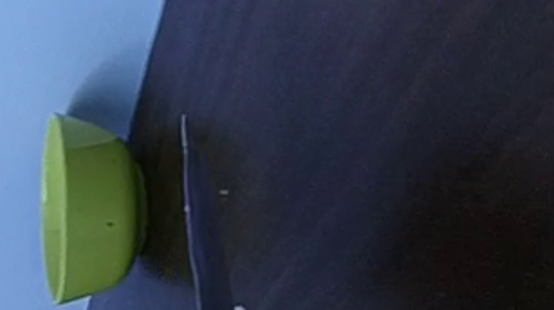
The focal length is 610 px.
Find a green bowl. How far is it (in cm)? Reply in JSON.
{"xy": [94, 186], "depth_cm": 30.9}
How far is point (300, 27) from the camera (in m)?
0.193
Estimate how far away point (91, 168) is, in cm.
31.2
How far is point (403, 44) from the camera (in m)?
0.146
